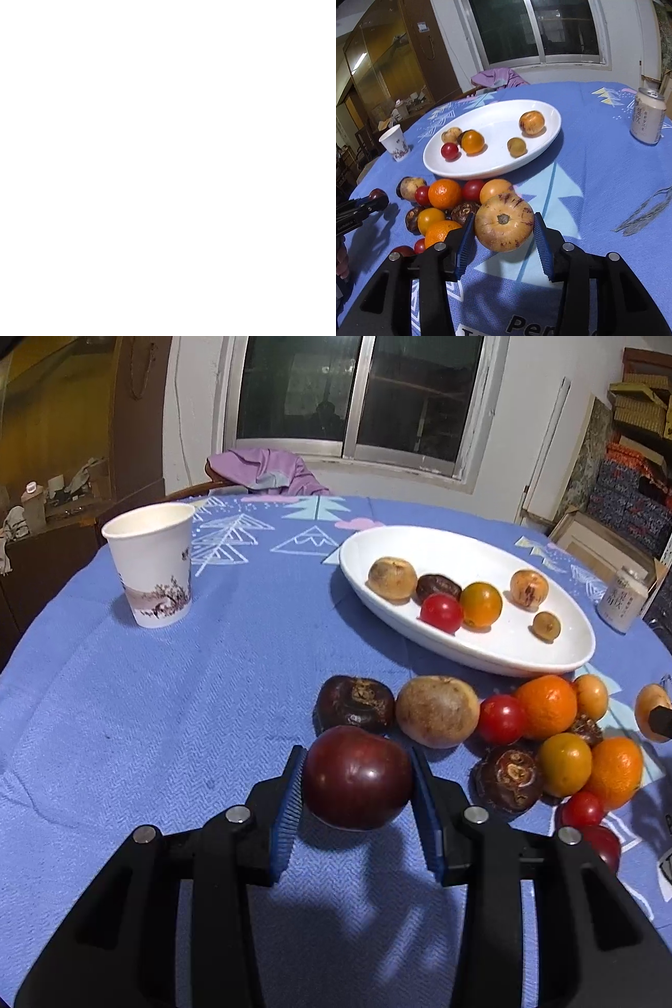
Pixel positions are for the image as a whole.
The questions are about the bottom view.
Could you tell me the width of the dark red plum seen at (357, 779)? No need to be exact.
4 centimetres

